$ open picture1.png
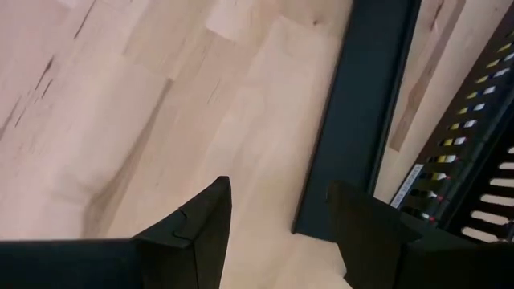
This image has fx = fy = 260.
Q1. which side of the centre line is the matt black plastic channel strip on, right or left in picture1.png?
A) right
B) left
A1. A

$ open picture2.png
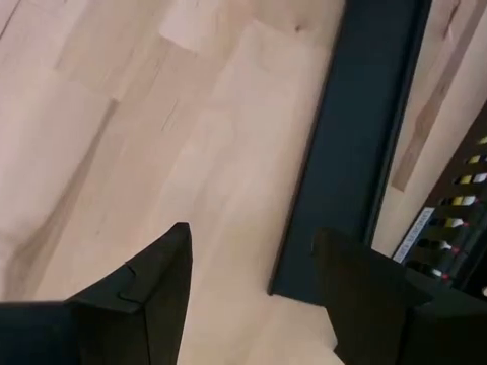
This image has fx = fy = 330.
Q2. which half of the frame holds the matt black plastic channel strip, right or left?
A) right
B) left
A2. A

